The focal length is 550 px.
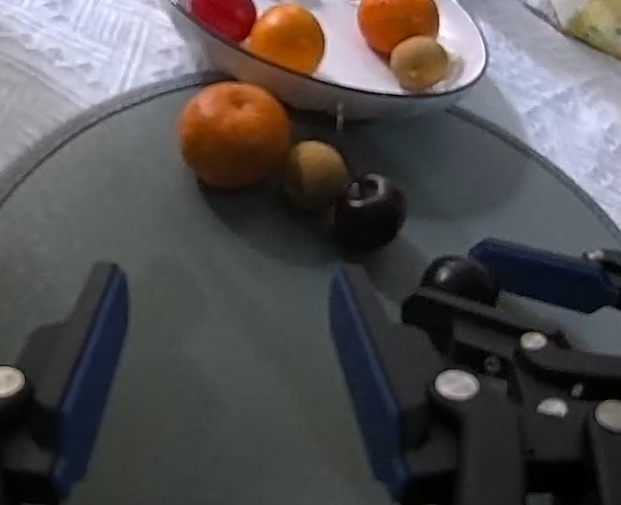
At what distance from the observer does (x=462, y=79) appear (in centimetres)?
25.8

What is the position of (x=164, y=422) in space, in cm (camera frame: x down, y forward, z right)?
(4.8, 14.4, -3.8)

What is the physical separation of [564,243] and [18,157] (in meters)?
0.236

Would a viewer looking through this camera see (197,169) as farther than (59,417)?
Yes

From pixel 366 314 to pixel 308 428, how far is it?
0.067m

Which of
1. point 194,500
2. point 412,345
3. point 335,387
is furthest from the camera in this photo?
point 335,387

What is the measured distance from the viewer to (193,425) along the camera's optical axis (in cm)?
14.6

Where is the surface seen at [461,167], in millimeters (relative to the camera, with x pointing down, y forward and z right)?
(-38, 250, 71)

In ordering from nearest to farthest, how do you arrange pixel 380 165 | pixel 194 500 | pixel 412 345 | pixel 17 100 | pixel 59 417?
pixel 59 417 < pixel 412 345 < pixel 194 500 < pixel 17 100 < pixel 380 165

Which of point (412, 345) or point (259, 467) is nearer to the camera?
point (412, 345)

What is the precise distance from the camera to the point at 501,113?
29.4 cm

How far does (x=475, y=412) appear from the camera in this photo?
8.0 cm

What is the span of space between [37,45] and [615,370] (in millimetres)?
252

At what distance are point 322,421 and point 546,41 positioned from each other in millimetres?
350

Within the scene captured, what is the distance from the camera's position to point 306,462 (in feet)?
0.495

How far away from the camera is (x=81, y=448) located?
78mm

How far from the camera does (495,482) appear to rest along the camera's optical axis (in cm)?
6.7

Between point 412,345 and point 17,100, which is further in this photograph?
point 17,100

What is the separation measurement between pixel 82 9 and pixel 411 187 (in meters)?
0.181

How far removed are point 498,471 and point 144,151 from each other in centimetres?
16.8

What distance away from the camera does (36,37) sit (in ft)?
0.702

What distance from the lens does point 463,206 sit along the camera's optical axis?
234 mm

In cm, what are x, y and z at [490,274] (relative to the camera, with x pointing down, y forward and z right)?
(1.0, 18.9, 6.4)
